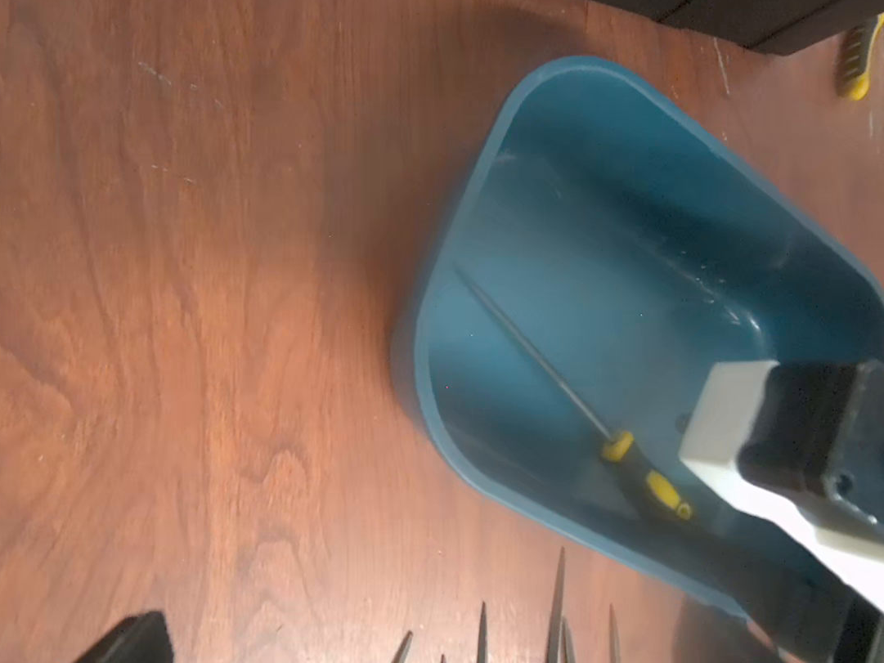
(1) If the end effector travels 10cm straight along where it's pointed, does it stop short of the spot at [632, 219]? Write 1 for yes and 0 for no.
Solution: 1
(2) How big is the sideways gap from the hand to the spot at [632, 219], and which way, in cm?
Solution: 10.4cm to the right
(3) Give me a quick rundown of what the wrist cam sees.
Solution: A blue plastic bin sits on a reddish-brown wood-grain surface with a yellow and black screwdriver inside it. A white and black piece of hardware reaches in from the right, and several thin pointed dark tips poke in along the bottom edge. There's also a dark object at the top edge and part of a yellow and black handle in the top right corner.
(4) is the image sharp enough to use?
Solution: It's usable but a bit soft and grainy, with everything still easy to make out.
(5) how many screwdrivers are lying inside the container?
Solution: Just one.
